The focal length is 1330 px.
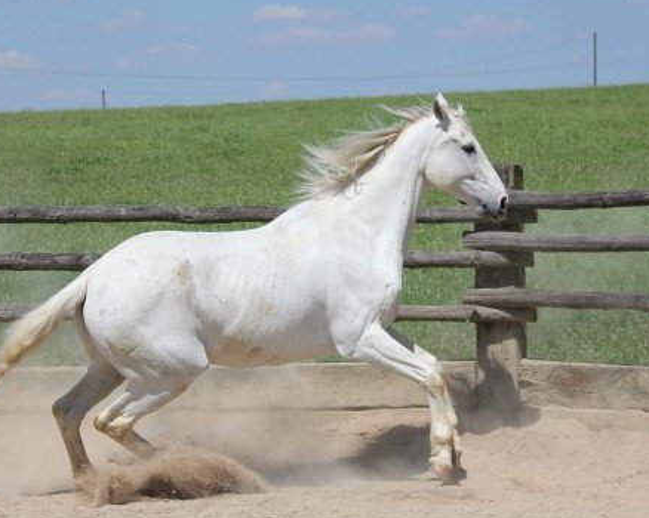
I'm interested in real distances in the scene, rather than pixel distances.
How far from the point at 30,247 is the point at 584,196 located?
26.9ft

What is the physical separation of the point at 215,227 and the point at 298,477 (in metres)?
8.48

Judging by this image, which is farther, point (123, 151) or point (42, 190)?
point (123, 151)

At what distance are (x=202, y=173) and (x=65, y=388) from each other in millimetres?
13511

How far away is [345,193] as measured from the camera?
8.21 metres

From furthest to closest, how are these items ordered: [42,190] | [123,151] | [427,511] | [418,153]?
1. [123,151]
2. [42,190]
3. [418,153]
4. [427,511]

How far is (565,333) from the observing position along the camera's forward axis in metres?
11.6

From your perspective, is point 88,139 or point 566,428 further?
point 88,139

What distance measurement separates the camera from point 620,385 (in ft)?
28.6

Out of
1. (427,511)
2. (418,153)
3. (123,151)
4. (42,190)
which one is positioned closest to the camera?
(427,511)

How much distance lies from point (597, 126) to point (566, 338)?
16722mm

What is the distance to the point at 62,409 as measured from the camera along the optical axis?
763 cm

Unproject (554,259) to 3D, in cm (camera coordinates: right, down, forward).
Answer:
(260, 1, 1503)

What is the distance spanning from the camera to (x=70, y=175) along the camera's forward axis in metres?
23.0

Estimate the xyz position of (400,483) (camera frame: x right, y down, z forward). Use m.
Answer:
(0.45, 1.31, 7.78)

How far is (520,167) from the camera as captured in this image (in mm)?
9573

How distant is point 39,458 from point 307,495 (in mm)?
2487

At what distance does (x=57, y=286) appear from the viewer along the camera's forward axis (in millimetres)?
12493

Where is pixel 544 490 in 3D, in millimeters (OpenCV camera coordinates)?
(1285, 1354, 7771)

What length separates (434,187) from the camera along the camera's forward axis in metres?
8.24

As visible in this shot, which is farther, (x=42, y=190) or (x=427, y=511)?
(x=42, y=190)

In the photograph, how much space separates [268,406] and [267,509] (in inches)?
106

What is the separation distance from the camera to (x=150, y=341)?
7.27 m
